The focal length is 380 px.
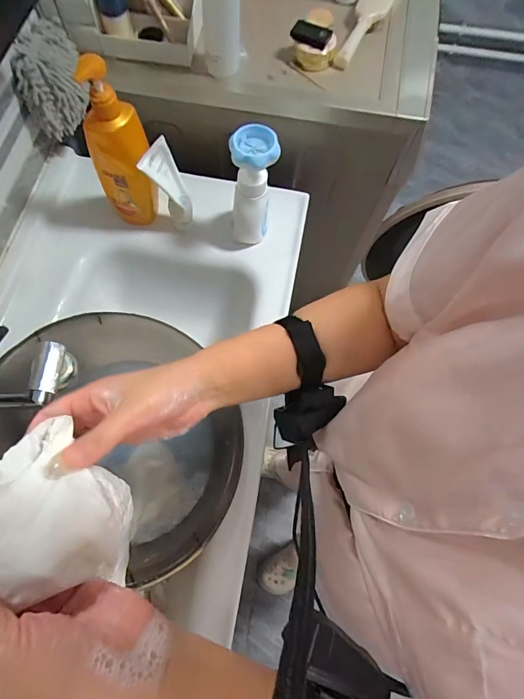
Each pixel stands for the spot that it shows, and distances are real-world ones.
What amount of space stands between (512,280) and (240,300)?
21.69 inches

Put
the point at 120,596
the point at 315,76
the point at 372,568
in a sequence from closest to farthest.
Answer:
the point at 120,596 < the point at 372,568 < the point at 315,76

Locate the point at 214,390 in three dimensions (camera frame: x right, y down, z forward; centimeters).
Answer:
(-4.1, 3.5, 30.7)

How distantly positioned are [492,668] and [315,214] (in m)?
0.845

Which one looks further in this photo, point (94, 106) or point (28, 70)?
point (28, 70)

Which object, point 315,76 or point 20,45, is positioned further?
point 315,76

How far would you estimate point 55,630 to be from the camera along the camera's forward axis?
6.89 inches

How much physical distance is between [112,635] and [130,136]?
23.70 inches

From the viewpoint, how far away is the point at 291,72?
2.239ft

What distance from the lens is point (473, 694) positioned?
0.194 meters

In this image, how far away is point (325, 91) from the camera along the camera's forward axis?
2.253 feet

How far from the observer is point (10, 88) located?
22.69 inches

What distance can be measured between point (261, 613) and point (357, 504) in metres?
1.150

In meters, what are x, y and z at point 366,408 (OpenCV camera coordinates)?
(0.083, 0.051, 0.320)

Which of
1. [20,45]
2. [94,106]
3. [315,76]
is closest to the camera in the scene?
[94,106]

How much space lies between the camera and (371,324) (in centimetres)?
37.7

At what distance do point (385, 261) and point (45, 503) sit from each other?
1183 mm

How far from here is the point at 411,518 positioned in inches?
10.90

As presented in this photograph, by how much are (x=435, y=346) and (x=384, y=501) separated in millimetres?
124

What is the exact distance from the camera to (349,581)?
394mm

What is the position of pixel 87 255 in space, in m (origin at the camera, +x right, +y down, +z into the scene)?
(-0.321, -0.167, 0.670)

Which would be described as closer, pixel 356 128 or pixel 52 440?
pixel 52 440

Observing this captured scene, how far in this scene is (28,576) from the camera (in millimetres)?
192
